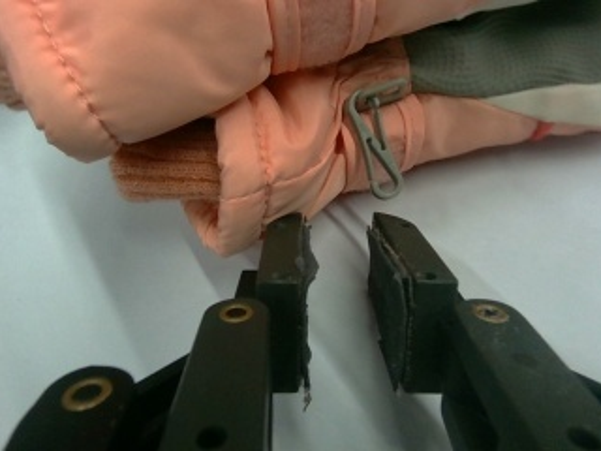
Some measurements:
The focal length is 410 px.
Q: Find which of the spot at pixel (x=145, y=299) and the spot at pixel (x=586, y=339) lies farther from the camera. Format: JSON
A: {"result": "spot at pixel (x=145, y=299)"}
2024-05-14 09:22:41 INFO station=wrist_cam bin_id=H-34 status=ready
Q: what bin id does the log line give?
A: The bin id in the log is H-34.
Q: I'm wondering how far the small grey clip at (x=376, y=141) is from the spot at pixel (x=145, y=299). Give it in centimetres. Format: JSON
A: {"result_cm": 8.7}
Q: Compare the depth of the spot at pixel (x=446, y=318) and the spot at pixel (x=29, y=335); which is closer to the camera? Format: JSON
A: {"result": "spot at pixel (x=446, y=318)"}
Q: Can you tell how far the small grey clip at (x=376, y=141) is from the camera in centimetres? Format: JSON
A: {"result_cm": 12.1}
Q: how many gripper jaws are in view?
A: There are two gripper jaws in view.
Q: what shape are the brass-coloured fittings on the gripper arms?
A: round, ring-like
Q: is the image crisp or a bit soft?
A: It's a bit soft, with fine detail slightly blurred.
